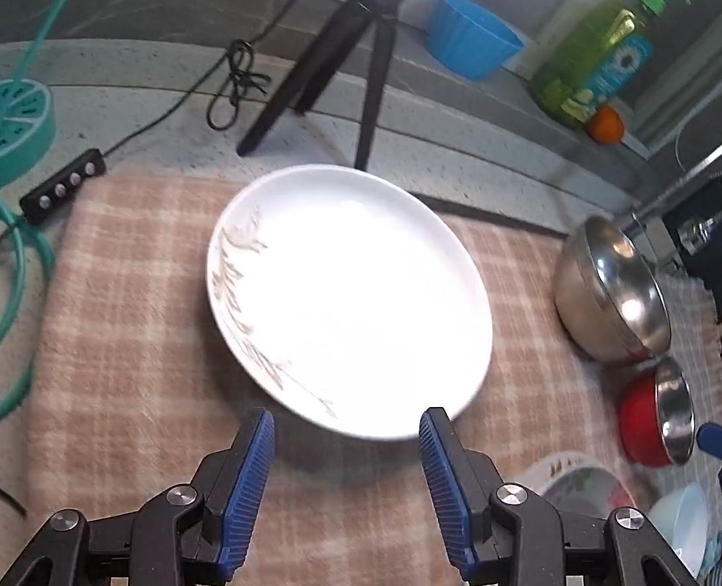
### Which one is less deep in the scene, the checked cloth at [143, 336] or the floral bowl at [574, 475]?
Should be the checked cloth.

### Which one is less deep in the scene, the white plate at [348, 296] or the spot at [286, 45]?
Should be the white plate at [348, 296].

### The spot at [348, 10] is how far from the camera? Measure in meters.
The spot at [348, 10] sits about 0.23 meters away.

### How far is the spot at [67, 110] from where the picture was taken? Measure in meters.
About 0.27 meters from the camera.

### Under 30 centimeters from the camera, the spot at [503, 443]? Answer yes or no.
yes

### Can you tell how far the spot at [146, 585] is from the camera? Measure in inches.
I'd say 2 inches.

